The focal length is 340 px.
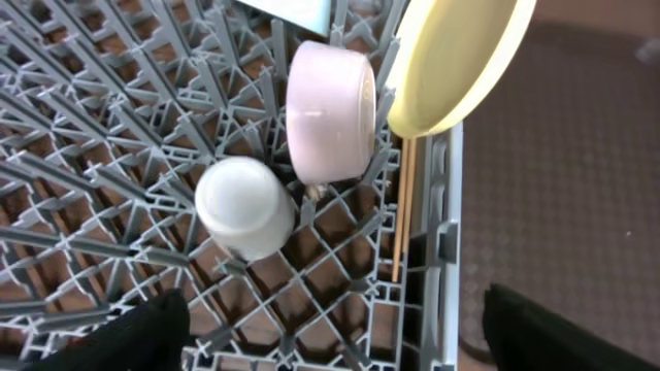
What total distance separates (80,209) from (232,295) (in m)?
0.171

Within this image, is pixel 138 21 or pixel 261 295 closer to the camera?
pixel 261 295

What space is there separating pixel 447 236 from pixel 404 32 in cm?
19.2

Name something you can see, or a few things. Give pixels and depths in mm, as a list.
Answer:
- cream bowl (328, 111): 237 mm
- plate (454, 56): 278 mm
- small white upturned cup (244, 209): 220 mm

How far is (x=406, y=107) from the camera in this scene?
322 millimetres

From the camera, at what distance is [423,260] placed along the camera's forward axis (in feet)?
0.927

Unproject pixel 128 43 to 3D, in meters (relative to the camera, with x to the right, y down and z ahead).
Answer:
(-0.217, -0.152, 0.351)

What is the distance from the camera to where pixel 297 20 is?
0.941ft

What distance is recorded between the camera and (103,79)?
320 millimetres

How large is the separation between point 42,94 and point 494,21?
33.9 centimetres

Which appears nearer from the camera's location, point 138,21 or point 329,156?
point 329,156

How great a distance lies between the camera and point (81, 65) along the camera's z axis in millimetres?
363

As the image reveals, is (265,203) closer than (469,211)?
Yes

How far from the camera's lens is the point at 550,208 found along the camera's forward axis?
35.7cm

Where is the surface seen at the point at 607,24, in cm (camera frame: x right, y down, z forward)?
(36.3, -21.6, 43.9)

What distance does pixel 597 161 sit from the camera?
0.378m

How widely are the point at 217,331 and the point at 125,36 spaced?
0.305 metres

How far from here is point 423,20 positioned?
12.38 inches
